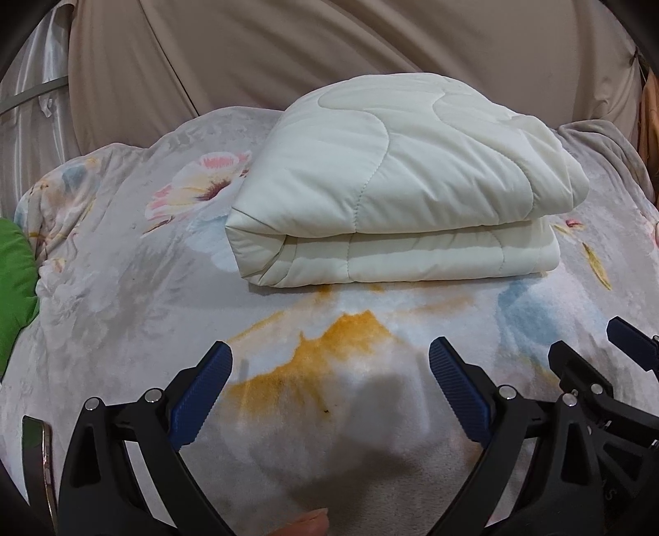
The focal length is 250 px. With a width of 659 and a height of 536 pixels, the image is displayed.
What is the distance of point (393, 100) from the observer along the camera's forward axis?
0.148 m

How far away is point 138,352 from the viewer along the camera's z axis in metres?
0.143

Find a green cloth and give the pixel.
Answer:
(15,285)

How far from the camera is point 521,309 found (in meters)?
0.141

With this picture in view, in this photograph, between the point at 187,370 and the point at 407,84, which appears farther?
the point at 407,84

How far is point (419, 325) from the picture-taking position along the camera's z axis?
148 millimetres

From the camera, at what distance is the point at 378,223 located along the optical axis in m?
0.133

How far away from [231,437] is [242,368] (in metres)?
0.044

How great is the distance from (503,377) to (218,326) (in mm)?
187

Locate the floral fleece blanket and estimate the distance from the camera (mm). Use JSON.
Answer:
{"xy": [124, 297], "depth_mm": 189}

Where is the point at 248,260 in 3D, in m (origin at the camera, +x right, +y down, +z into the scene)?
(-0.052, -0.005, 0.157)

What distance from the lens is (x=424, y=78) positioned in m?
0.187

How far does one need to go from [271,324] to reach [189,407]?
0.306ft

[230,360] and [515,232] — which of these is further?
[515,232]

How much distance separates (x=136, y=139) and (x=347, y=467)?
0.802 metres

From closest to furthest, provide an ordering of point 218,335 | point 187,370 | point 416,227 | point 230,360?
point 187,370 → point 230,360 → point 416,227 → point 218,335

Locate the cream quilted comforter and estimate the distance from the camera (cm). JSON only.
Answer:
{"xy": [383, 182], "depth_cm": 12.3}

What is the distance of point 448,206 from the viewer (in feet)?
0.397

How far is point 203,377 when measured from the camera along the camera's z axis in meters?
0.083

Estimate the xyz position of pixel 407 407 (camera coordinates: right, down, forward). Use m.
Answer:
(0.040, 0.072, 0.111)
